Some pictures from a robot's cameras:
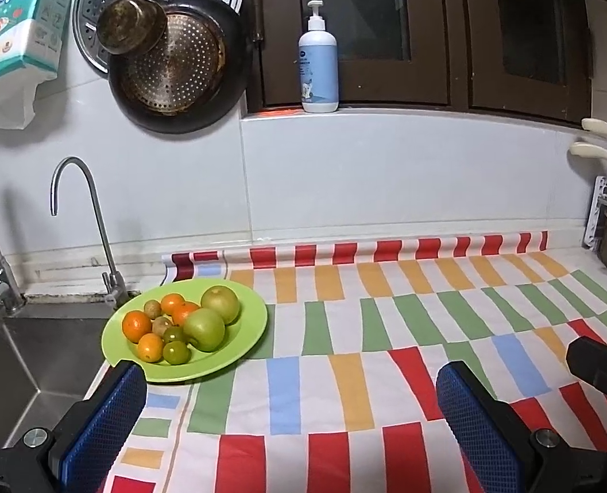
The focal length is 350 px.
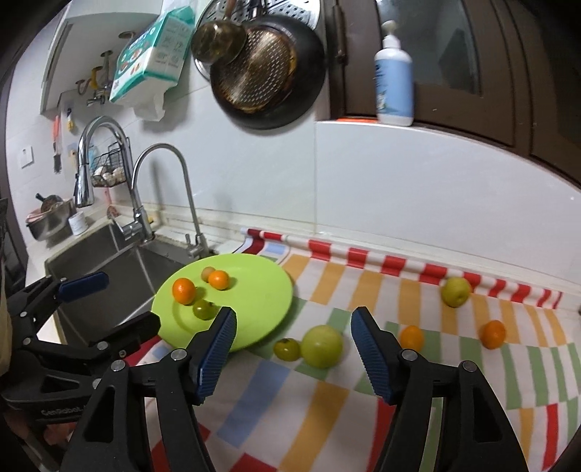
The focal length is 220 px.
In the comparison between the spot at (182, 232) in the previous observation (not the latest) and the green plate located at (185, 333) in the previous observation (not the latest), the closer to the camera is the green plate located at (185, 333) in the previous observation (not the latest).
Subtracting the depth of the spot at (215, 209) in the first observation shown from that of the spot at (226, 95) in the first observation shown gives -99 millimeters.
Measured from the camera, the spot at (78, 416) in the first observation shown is 69 millimeters away.
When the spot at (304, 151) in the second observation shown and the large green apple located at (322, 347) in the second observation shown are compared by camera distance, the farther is the spot at (304, 151) in the second observation shown.
